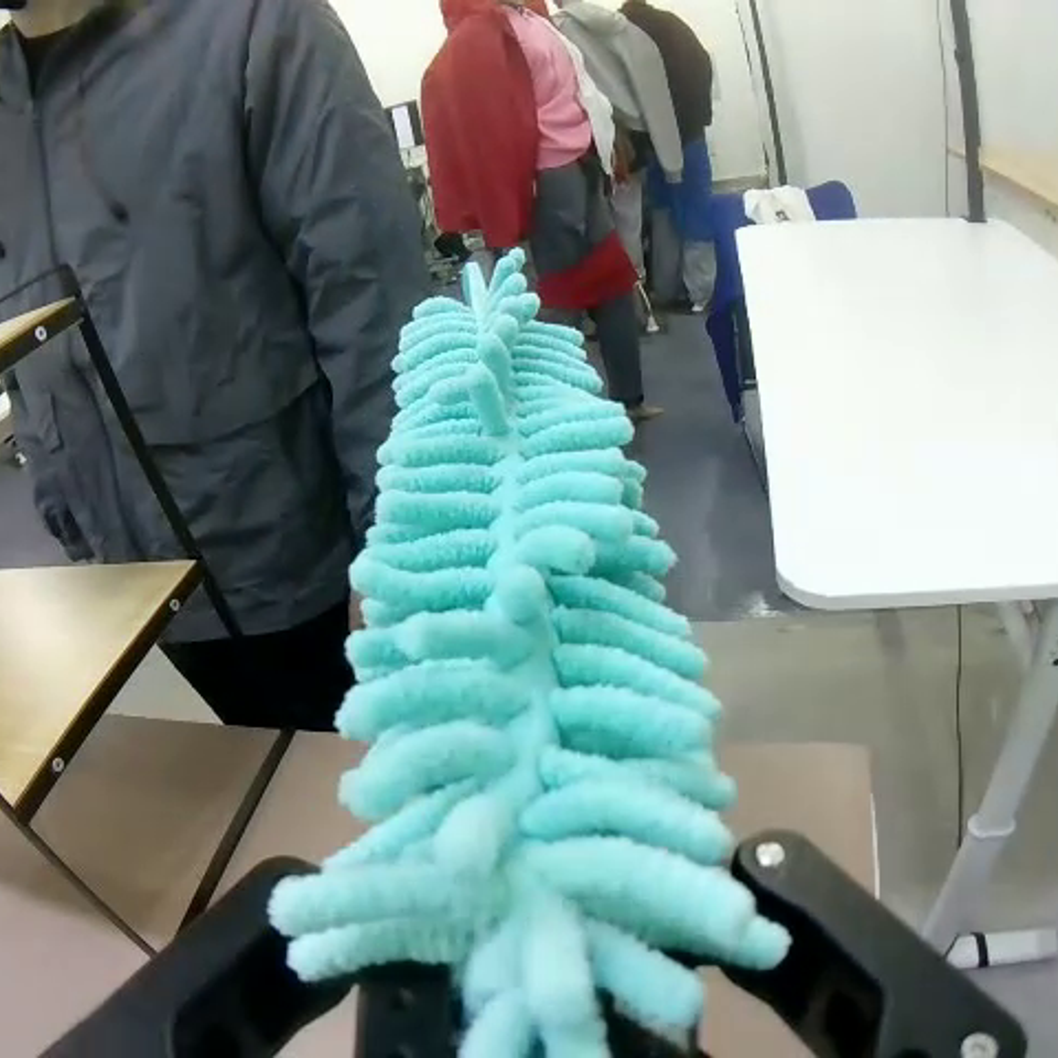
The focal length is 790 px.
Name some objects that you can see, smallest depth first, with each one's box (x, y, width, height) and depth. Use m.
- white cloth: [743, 185, 73, 40], 1.982 m
- white cloth: [560, 33, 55, 143], 2.050 m
- blue chair: [705, 181, 152, 240], 2.133 m

